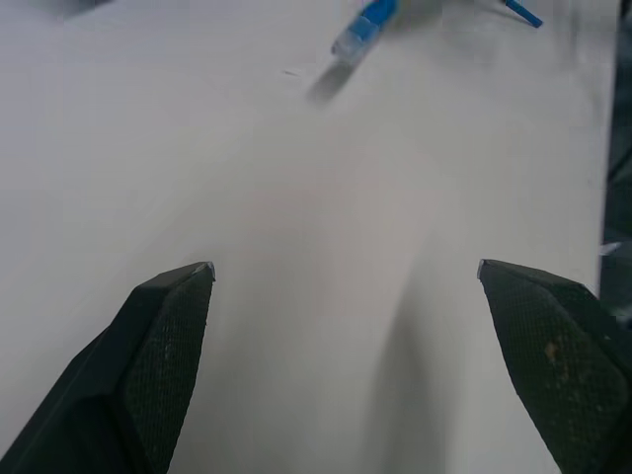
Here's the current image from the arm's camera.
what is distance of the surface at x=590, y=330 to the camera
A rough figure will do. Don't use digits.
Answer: six centimetres
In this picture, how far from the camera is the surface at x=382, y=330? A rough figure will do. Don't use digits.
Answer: thirteen centimetres
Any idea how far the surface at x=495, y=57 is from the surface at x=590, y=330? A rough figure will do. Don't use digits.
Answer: twenty-four centimetres
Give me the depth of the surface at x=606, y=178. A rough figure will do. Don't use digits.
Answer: twenty-two centimetres
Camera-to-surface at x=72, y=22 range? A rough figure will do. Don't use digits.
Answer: seventeen centimetres
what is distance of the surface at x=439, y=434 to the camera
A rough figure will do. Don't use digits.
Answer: twelve centimetres
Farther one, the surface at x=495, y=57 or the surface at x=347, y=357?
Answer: the surface at x=495, y=57
